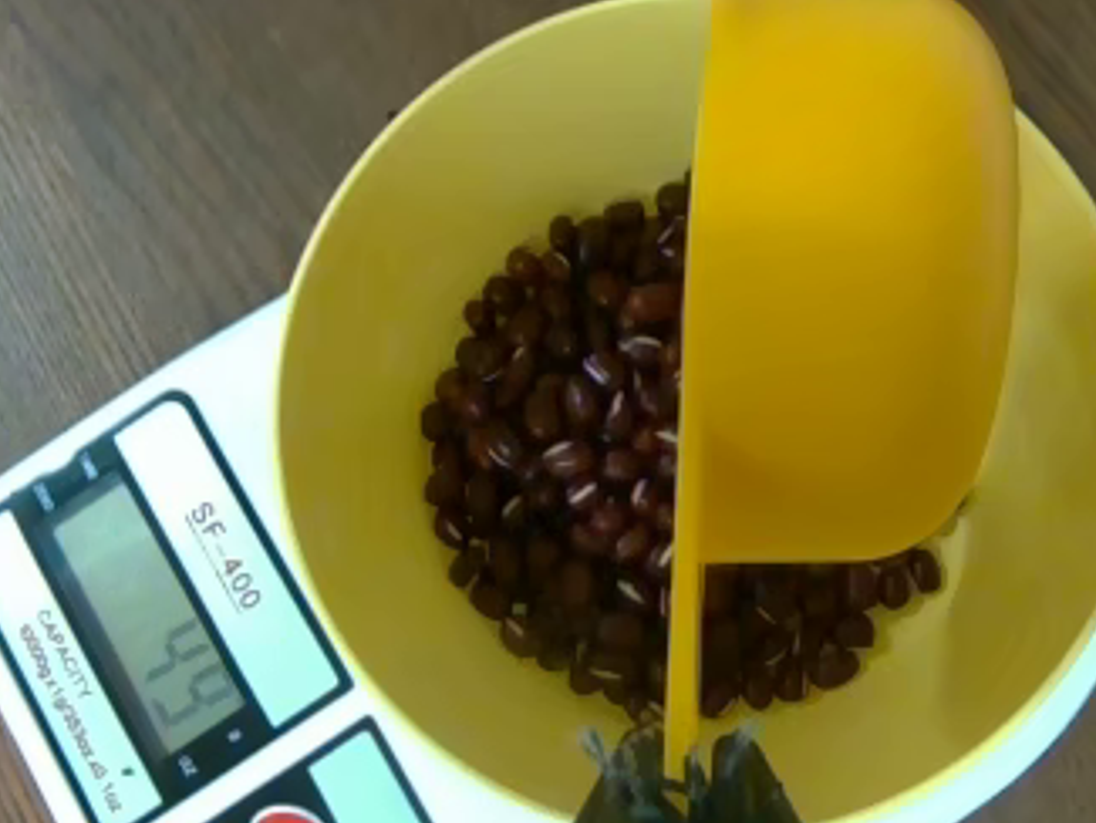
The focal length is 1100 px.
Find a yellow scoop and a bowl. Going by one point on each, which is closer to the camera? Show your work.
Yellow scoop: pixel (851, 254), depth ≈ 11.1 cm
Bowl: pixel (359, 288), depth ≈ 16.2 cm
Compare the depths: 11.1 < 16.2
Closer: yellow scoop
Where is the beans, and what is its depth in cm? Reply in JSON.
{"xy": [561, 473], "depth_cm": 17.6}
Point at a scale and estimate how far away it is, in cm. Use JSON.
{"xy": [136, 625], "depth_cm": 20.5}
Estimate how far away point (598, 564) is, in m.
0.178
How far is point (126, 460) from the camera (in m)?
0.210
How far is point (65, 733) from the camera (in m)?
0.203
